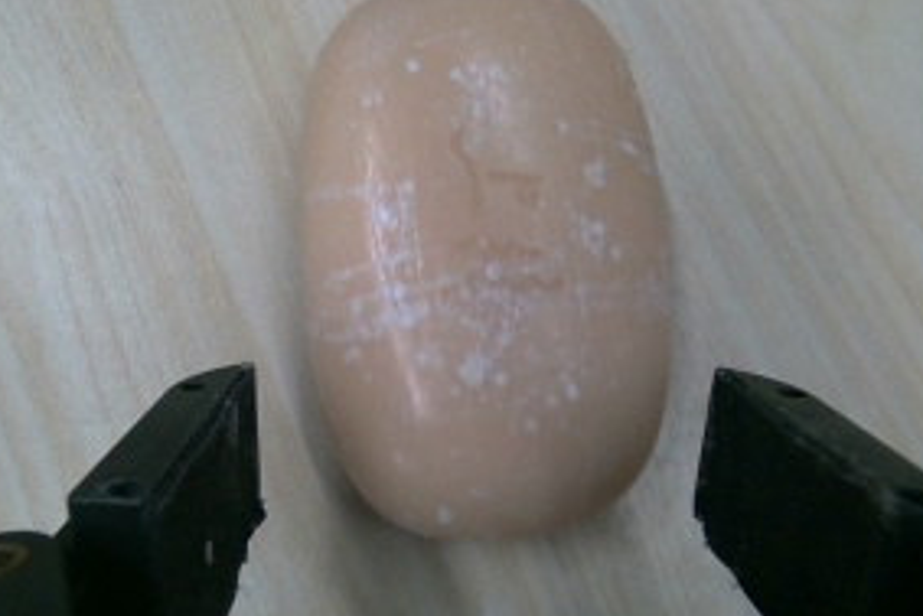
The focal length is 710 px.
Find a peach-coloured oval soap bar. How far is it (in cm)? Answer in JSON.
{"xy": [484, 259], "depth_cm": 10.1}
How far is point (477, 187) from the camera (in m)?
0.102
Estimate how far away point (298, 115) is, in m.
0.131
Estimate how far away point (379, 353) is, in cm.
10.2
